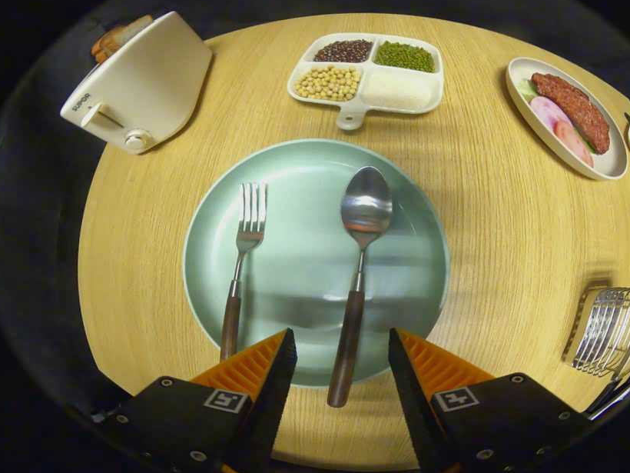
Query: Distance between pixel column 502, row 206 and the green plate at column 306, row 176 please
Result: about 175 millimetres
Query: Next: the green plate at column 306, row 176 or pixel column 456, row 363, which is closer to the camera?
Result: pixel column 456, row 363
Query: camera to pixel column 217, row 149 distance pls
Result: about 251 millimetres
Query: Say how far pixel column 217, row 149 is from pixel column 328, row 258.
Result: about 184 millimetres
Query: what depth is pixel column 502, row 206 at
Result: about 174 millimetres
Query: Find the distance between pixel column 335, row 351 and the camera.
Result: about 184 millimetres
